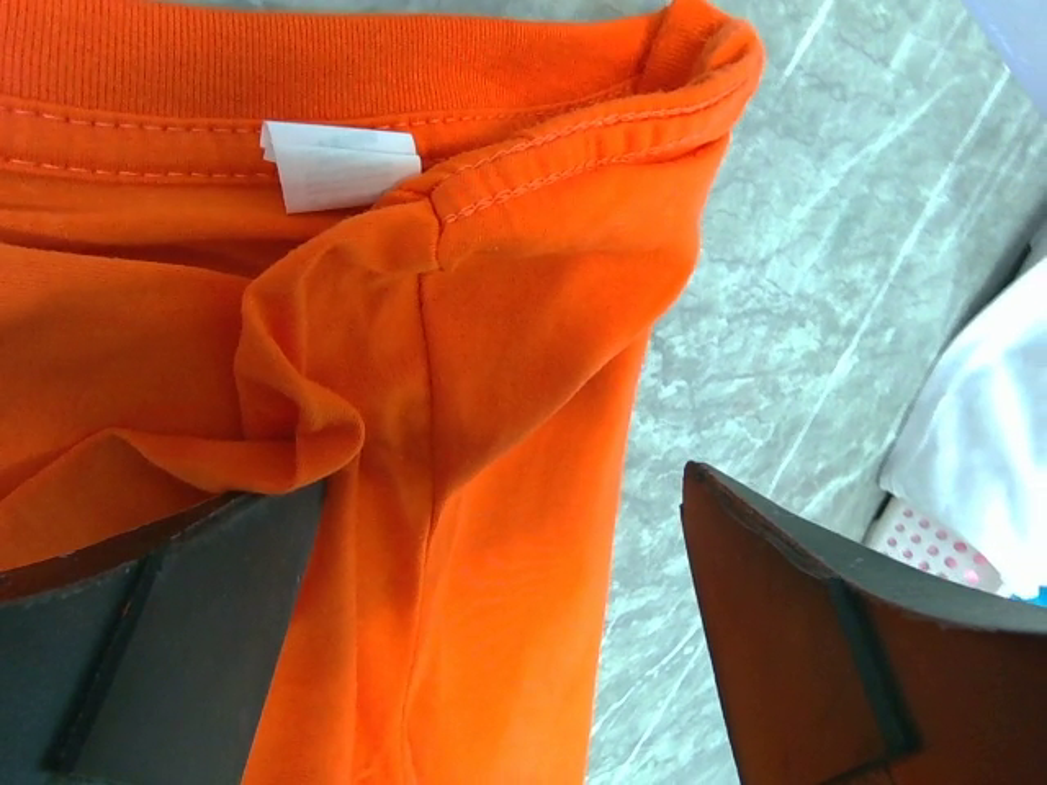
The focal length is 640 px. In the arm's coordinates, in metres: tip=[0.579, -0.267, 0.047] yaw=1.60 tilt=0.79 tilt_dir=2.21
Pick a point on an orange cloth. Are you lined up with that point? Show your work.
Orange cloth: pixel (431, 350)
Going straight down, the gripper lands at: (468, 452)
Gap right in the picture ~ -0.004 m
Gap up in the picture ~ 0.026 m
Picture right, in the arm's axes = (cos(yaw), sin(yaw)) = (cos(1.60), sin(1.60)) = (-0.029, 1.000)
Picture up, in the arm's axes = (-sin(yaw), cos(yaw)) = (-1.000, -0.029)
Move = gap right * picture right + gap up * picture up = -0.004 * (-0.029, 1.000) + 0.026 * (-1.000, -0.029) = (-0.026, -0.005) m
New position = tip + move = (0.579, -0.267) + (-0.026, -0.005) = (0.553, -0.272) m
Distance to move = sqrt((-0.026)**2 + (-0.005)**2) = 0.026 m
Lined up (within 0.02 m)? 0.026 >= 0.02, so no
